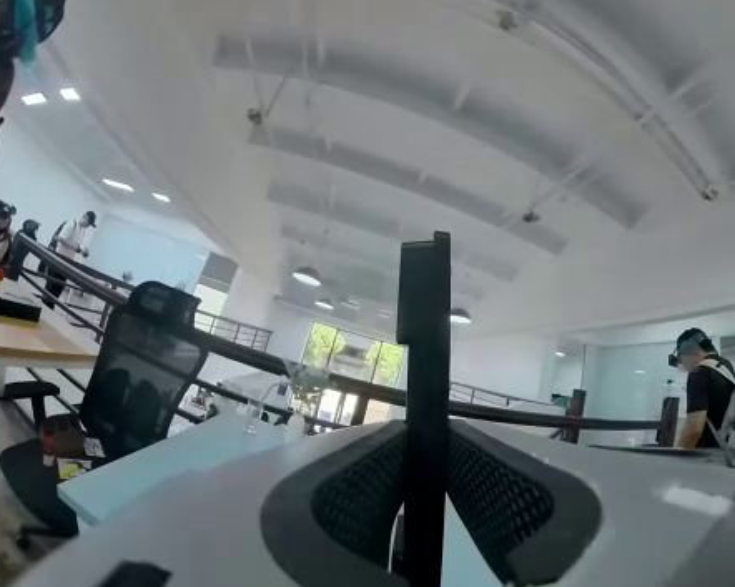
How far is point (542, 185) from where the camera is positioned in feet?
8.314

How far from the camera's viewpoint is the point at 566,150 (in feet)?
6.442

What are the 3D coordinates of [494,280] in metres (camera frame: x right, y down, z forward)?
(2.815, -0.303, 5.106)

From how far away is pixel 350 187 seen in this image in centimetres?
429.2

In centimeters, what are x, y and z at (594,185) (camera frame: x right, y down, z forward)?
(264.5, -134.9, 208.8)

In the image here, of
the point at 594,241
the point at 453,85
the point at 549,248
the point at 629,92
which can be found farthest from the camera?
the point at 549,248

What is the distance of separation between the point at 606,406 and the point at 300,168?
725.0 centimetres

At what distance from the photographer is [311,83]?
238.7cm

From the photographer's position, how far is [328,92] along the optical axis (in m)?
2.598

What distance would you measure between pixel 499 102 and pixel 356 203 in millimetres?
3163

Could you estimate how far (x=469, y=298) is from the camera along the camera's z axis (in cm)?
625.3

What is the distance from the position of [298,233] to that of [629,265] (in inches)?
255.63

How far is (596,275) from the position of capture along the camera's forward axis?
272.5 centimetres

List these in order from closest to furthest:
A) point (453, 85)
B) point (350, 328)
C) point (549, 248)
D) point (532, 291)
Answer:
point (453, 85) → point (549, 248) → point (532, 291) → point (350, 328)

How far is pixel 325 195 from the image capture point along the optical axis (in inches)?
186.96

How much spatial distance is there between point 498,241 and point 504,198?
109.8cm

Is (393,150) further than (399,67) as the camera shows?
Yes

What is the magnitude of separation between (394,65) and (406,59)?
151 millimetres

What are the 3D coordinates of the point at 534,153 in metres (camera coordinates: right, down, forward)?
(1.797, -1.613, 2.185)

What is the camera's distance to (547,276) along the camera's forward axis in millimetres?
3770

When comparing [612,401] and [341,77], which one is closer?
[341,77]

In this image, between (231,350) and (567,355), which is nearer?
(231,350)

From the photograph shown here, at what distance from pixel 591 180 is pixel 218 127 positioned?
16.768ft
